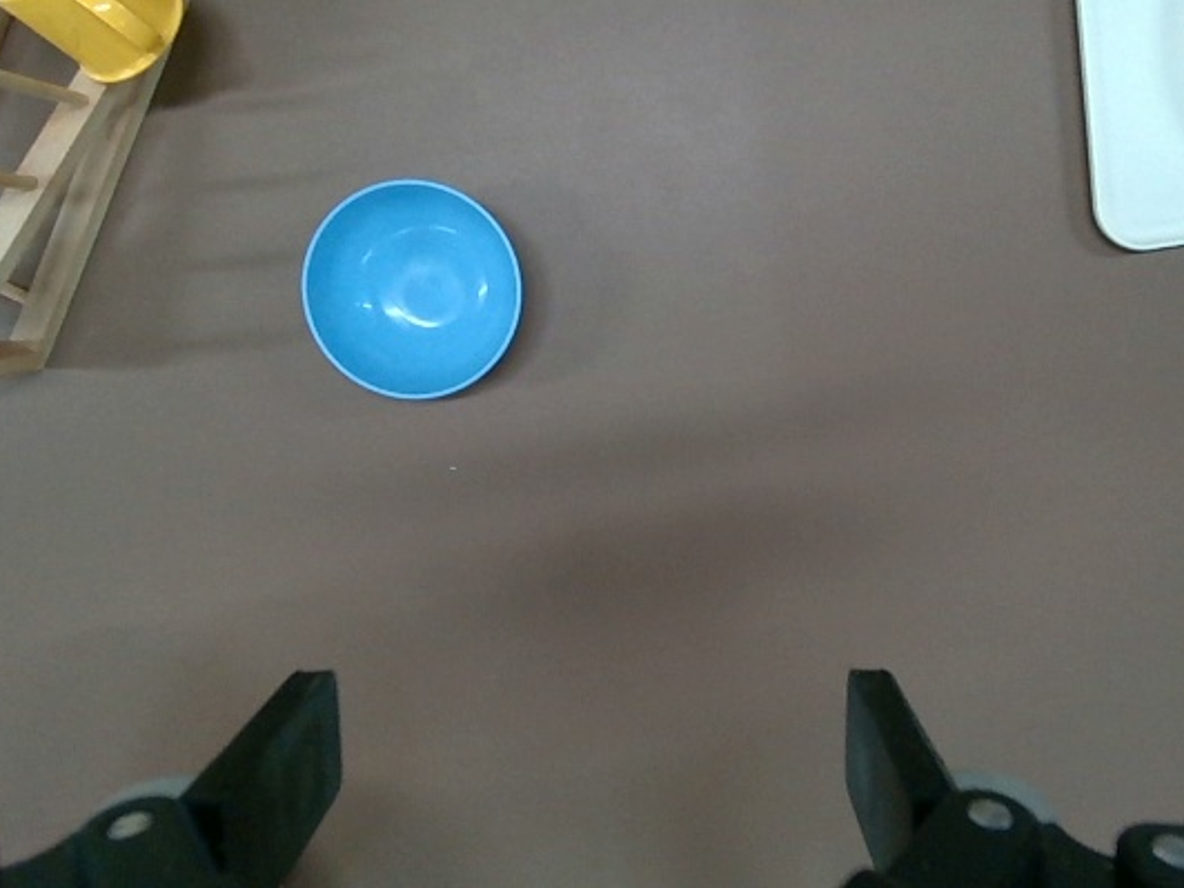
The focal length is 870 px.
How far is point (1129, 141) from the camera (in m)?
0.58
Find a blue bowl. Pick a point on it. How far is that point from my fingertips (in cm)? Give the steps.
Where the fingertips would meet: at (596, 689), depth ≈ 16.4 cm
Blue bowl: at (412, 288), depth ≈ 56.8 cm
Ahead = object depth - fingertip depth = 56.8 - 16.4 = 40.4 cm
Right of the fingertips ≈ -14.6 cm
Down from the fingertips ≈ -11.2 cm
Distance = √(ahead² + right² + down²) = √(40.4² + (-14.6)² + (-11.2)²) = 44.4 cm
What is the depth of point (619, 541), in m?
0.60
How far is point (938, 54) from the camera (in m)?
0.57
